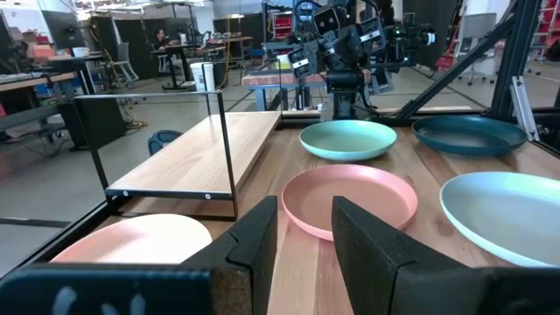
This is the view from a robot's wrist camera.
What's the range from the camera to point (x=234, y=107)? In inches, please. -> 184.9 inches
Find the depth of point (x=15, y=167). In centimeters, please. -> 313.2 centimeters
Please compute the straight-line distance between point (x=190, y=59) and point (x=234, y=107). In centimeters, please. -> 136.4 centimeters
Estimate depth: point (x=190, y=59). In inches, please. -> 201.8 inches
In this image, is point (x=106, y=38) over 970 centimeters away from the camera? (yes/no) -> no
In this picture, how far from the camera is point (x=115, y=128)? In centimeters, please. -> 371.1 centimeters
